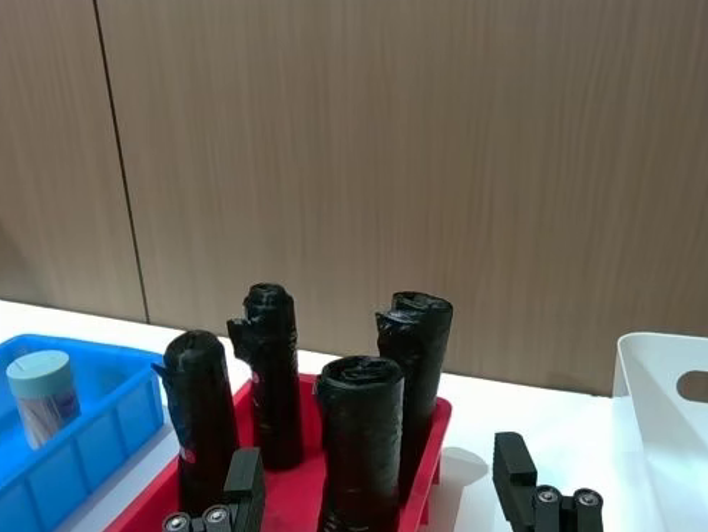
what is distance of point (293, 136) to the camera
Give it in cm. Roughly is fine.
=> 61 cm
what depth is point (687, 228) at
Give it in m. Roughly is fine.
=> 0.51 m
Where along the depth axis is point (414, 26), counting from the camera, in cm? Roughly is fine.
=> 54 cm
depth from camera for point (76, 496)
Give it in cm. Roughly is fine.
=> 44 cm
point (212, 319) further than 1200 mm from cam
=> no
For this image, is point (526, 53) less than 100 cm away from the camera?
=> yes
